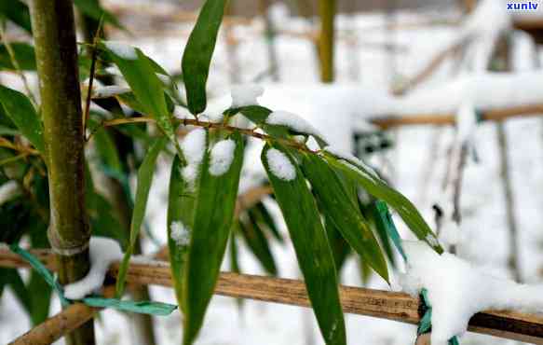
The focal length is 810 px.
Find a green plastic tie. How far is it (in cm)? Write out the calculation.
Position in the image: (93, 299)
Opposite edges: (9, 247), (168, 314)
Apparent size = √((168 − 9)² + (314 − 247)²) = 173 px
Actual size ≈ 12.6 cm
Distance = focal length × actual size ÷ apparent size = 810 × 12.6 ÷ 173 = 59.0 cm
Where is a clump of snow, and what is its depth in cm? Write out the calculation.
Position in the image: (97, 267)
Opposite edges: (74, 298), (114, 240)
Apparent size = √((114 − 74)² + (298 − 240)²) = 70 px
Actual size ≈ 5.6 cm
Distance = focal length × actual size ÷ apparent size = 810 × 5.6 ÷ 70 = 64.8 cm
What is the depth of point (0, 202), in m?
0.783
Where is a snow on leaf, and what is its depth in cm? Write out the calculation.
Position in the image: (292, 123)
Opposite edges: (269, 115), (323, 136)
Apparent size = √((323 − 269)² + (136 − 115)²) = 58 px
Actual size ≈ 4.0 cm
Distance = focal length × actual size ÷ apparent size = 810 × 4.0 ÷ 58 = 55.9 cm
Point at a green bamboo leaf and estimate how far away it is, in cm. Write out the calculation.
Position in the image: (140, 206)
Opposite edges: (117, 296), (156, 139)
Apparent size = √((156 − 117)² + (296 − 139)²) = 162 px
Actual size ≈ 10.6 cm
Distance = focal length × actual size ÷ apparent size = 810 × 10.6 ÷ 162 = 53.0 cm
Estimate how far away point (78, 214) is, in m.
0.587
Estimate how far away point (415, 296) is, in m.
0.565
